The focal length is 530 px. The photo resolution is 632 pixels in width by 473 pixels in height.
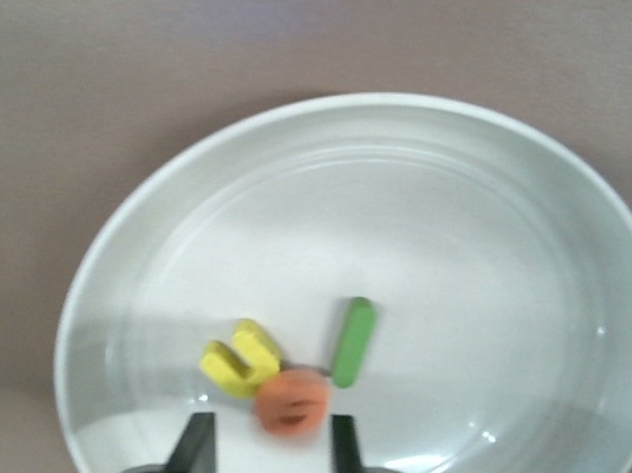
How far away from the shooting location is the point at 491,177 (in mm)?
163

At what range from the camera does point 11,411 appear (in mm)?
194

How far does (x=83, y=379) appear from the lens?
0.549 ft

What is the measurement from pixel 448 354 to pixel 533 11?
4.54 inches

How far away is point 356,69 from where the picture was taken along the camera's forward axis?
16.1 cm

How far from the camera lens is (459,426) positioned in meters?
0.198

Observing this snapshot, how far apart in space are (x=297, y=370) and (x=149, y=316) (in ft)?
0.177

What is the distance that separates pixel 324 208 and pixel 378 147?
2.6 cm

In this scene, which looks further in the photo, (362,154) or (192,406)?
(192,406)

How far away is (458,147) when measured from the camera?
15.7 cm

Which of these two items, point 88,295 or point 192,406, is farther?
point 192,406

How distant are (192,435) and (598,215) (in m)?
0.134

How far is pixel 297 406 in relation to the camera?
6.89 inches

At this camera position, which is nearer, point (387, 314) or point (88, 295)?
point (88, 295)

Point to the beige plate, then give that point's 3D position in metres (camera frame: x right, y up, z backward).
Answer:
(482,229), at (0.055, 0.002, -0.173)

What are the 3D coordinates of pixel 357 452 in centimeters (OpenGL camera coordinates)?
(1.1, -5.6, -13.3)

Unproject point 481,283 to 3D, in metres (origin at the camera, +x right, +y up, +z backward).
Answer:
(0.057, -0.016, -0.180)

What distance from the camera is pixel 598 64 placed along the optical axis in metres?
0.164
